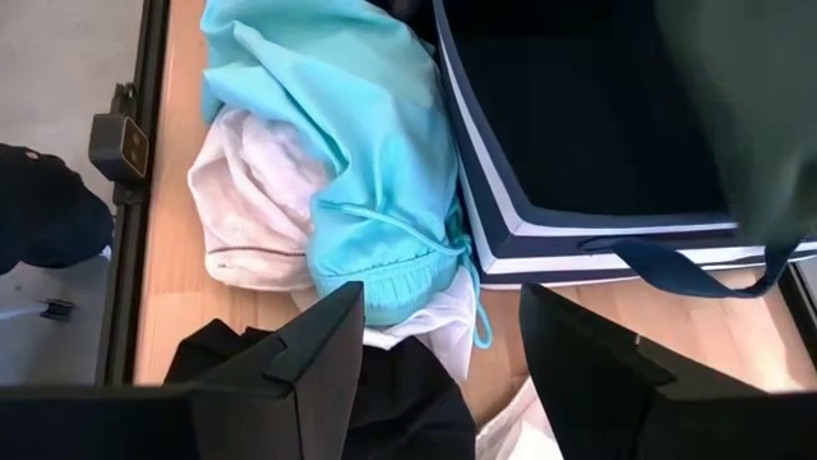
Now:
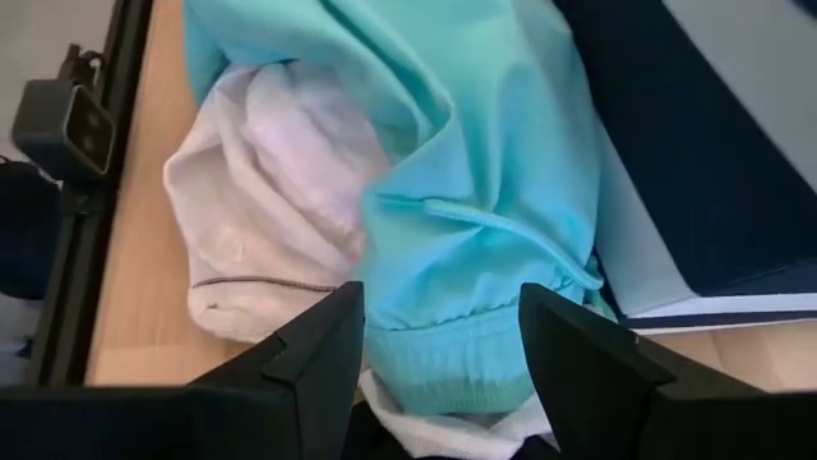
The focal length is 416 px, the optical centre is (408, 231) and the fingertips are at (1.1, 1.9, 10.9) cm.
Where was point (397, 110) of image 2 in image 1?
[324, 156]
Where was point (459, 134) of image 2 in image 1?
[358, 170]
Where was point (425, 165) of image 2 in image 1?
[340, 186]
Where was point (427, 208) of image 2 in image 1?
[343, 209]
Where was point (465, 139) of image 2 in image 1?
[362, 173]
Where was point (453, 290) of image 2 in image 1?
[362, 254]
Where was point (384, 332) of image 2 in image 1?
[324, 278]
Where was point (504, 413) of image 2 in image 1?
[395, 324]
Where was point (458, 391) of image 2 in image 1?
[368, 312]
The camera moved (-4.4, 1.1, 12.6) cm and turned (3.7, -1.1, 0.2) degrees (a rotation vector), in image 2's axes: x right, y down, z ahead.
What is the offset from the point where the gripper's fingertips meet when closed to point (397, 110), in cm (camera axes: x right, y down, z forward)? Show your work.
Same point in image 1: (324, 156)
Lens distortion: small
Without the rotation = (324, 156) rotated by (-3.7, 1.1, -0.2) degrees = (333, 184)
Disparity in y = 184 - 110 = 74 px
Pixels from centre = 184 - 231 = -47 px
Depth = (focal length * move down - pixels from centre * move ahead) / disparity = (416 * 1.1 - (-47) * 12.6) / 74 = (457.6 - (-592.2)) / 74 = 1049.8 / 74 = 14.2 cm
Right of the camera = (x - centre x) * depth / focal length = (397 - 408) * 14.2 / 416 = -0.4 cm
Down from the camera = (y - centre y) * depth / focal length = (110 - 231) * 14.2 / 416 = -4.1 cm
From the fingertips = (right, down, depth) - fingertips = (-0.4, -4.1, 14.2) - (1.1, 1.9, 10.9) = (-1.5, -6.0, 3.3) cm
Between the fingers? no
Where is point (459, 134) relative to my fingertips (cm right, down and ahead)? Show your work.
Same point in image 1: (358, 170)
Lens distortion: small
Without the rotation = (358, 170) rotated by (-3.7, 1.1, -0.2) degrees = (366, 197)
Disparity in x = 366 - 459 = -93 px
Pixels from centre = 366 - 408 = -42 px
Depth = (focal length * move right - pixels from centre * move ahead) / disparity = (416 * (-4.4) - (-42) * 12.6) / (-93) = (-1830.4 - (-529.2)) / (-93) = -1301.2 / (-93) = 14.0 cm
Right of the camera = (x - centre x) * depth / focal length = (459 - 408) * 14.0 / 416 = 1.7 cm
Down from the camera = (y - centre y) * depth / focal length = (134 - 231) * 14.0 / 416 = -3.3 cm
From the fingertips = (right, down, depth) - fingertips = (1.7, -3.3, 14.0) - (1.1, 1.9, 10.9) = (0.6, -5.2, 3.1) cm
Between the fingers? no
